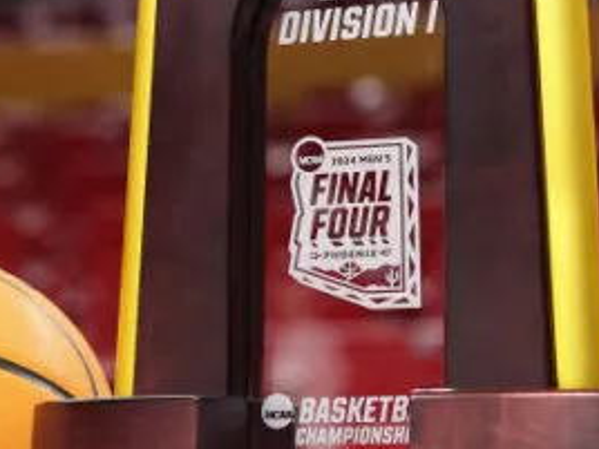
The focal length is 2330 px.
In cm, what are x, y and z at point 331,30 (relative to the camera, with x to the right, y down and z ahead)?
(2, -11, 133)

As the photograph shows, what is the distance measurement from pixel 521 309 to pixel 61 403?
29 cm

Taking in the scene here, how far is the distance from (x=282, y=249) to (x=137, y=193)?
0.09 metres

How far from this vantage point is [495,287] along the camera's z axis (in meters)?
1.25

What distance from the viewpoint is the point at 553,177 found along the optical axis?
1244 mm

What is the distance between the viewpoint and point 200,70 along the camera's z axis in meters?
1.34

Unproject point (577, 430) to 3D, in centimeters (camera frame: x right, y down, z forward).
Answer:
(14, 11, 120)

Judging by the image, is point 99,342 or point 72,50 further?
point 72,50

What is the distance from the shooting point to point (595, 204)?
1.26 metres

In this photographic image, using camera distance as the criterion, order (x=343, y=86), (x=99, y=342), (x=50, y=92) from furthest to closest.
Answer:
(x=50, y=92), (x=99, y=342), (x=343, y=86)

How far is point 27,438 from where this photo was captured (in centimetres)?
148

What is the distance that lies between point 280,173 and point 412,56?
0.11 meters

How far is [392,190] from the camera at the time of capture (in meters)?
1.35

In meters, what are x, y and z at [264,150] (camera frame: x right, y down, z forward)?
(-0.02, -0.04, 1.36)

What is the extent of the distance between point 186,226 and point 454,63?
190 mm

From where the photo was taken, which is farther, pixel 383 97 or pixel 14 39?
pixel 14 39

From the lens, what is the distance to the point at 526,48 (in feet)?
4.10

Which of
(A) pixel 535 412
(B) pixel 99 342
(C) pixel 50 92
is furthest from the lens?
(C) pixel 50 92

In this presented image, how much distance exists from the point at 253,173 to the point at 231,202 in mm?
27

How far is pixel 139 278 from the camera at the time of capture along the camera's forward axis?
136cm

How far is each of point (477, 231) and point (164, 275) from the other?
7.8 inches

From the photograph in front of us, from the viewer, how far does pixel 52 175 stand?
679 centimetres

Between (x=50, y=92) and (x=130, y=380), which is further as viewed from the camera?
(x=50, y=92)
